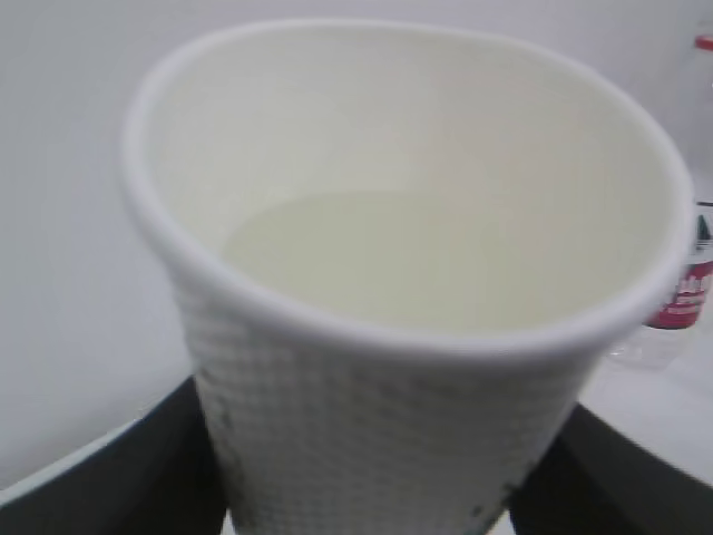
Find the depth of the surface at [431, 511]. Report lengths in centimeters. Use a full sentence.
From where the picture was taken, the surface at [431, 511] is about 7.7 cm away.
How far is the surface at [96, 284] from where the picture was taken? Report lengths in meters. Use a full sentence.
Looking through the camera, the surface at [96, 284] is about 0.317 m away.
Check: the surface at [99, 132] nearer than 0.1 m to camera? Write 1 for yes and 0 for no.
0
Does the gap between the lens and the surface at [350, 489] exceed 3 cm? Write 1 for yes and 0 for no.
1
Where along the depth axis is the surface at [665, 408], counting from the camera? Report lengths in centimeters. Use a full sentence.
In this image, the depth of the surface at [665, 408] is roughly 37.0 cm.
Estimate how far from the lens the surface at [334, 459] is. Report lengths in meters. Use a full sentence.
The distance between the lens and the surface at [334, 459] is 0.069 m.
